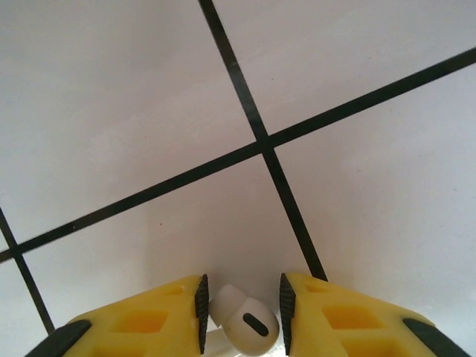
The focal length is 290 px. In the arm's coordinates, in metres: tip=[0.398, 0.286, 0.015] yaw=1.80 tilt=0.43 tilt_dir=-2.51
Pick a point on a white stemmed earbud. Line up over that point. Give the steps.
White stemmed earbud: at (250, 323)
Where the gripper would land: (244, 289)
Offset right in the picture ≈ 0.002 m
Offset up in the picture ≈ -0.008 m
Picture right, in the arm's axes = (cos(yaw), sin(yaw)) = (cos(1.80), sin(1.80)) = (-0.227, 0.974)
Picture up, in the arm's axes = (-sin(yaw), cos(yaw)) = (-0.974, -0.227)
Move = offset right × picture right + offset up × picture up = 0.002 × (-0.227, 0.974) + (-0.008) × (-0.974, -0.227) = (0.007, 0.004) m
Goal = tip + move = (0.398, 0.286) + (0.007, 0.004) = (0.405, 0.290) m
Length of the move = √(0.007² + 0.004²) = 0.008 m
Lined up to begin with (within 0.02 m)? 0.008 < 0.02, so yes
